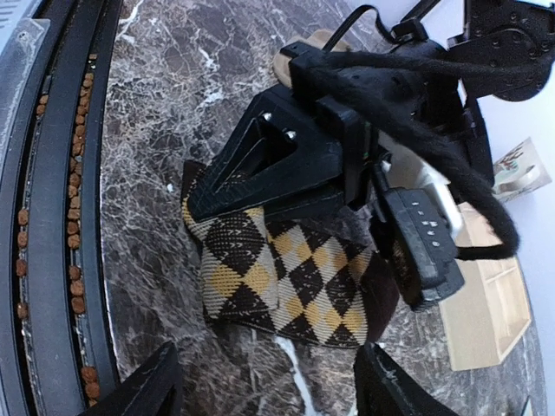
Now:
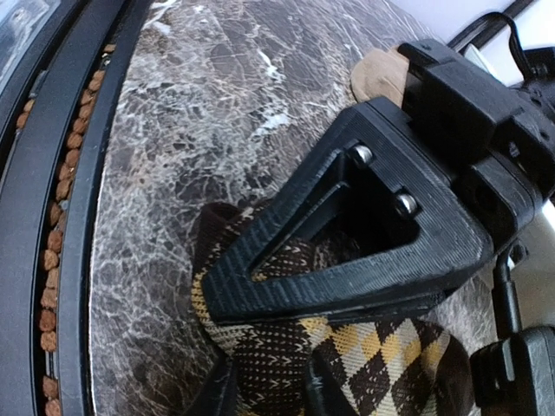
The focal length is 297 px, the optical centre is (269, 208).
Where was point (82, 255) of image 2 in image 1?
[95, 183]
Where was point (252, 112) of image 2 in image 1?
[196, 92]
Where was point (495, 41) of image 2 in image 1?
[427, 16]
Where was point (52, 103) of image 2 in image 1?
[61, 96]
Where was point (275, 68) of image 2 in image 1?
[212, 60]
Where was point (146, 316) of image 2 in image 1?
[136, 216]
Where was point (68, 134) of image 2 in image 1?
[75, 116]
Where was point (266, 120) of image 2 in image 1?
[206, 97]
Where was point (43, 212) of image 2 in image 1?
[67, 163]
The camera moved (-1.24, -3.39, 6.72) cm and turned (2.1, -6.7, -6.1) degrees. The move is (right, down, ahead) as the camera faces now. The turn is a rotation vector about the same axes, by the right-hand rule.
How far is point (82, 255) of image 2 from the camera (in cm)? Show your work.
Same point in image 1: (95, 183)
Lens distortion: too large to triangulate
Depth ~ 8.9 cm
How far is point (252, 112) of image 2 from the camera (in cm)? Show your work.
Same point in image 1: (196, 92)
Lens distortion: too large to triangulate
Depth ~ 15.2 cm
